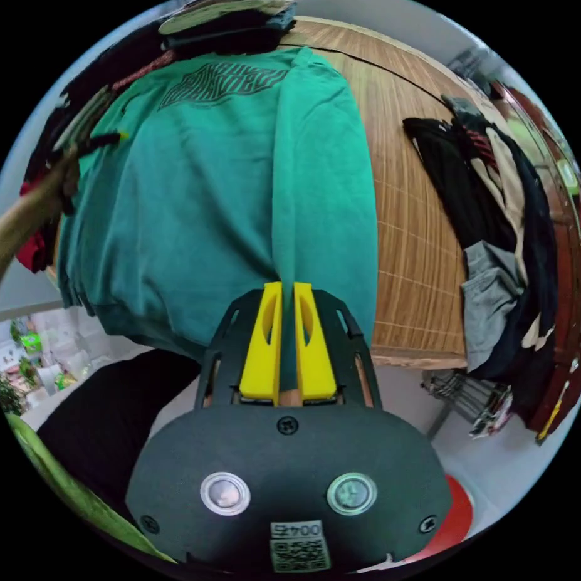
Prompt: Under 17 cm from the camera, pixel (408, 311)? Answer yes or no.
Response: No

Prompt: Under 3.9 cm from the camera, pixel (319, 331)? Answer yes or no.
Response: No

Prompt: Under 10 cm from the camera, pixel (389, 276)? Answer yes or no.
Response: No

Prompt: Under 5 cm from the camera, pixel (256, 308)? Answer yes or no.
Response: No

